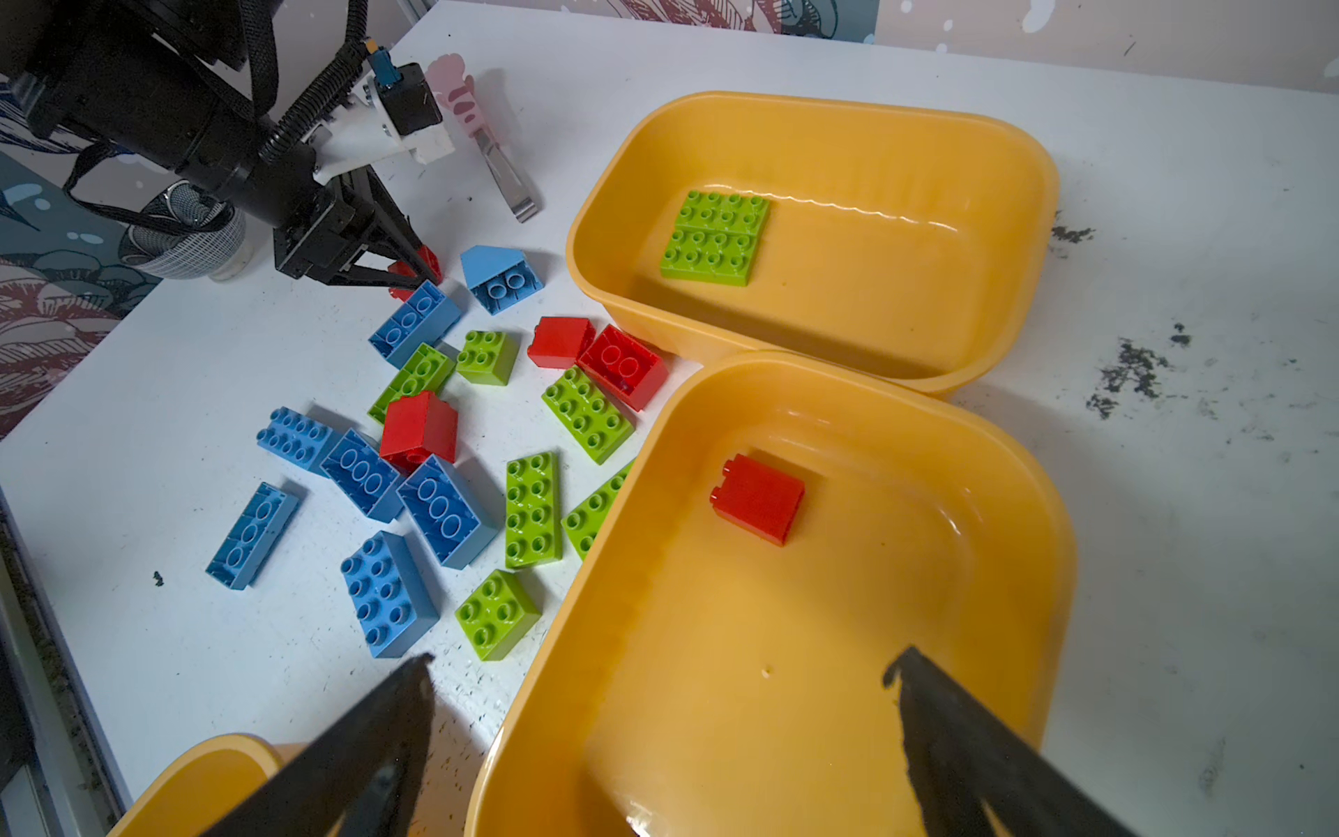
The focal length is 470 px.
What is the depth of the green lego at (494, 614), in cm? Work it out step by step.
Physical span ~ 3.6 cm
Opposite edges: (472, 593), (520, 638)
Span in the image = sqrt((520 - 472)**2 + (638 - 593)**2) = 66 px
Distance from the camera = focal length * physical span / span in the image = 470 * 3.6 / 66 = 25.6 cm
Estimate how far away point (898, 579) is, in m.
0.23
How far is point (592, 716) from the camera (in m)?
0.23
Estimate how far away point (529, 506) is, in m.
0.29
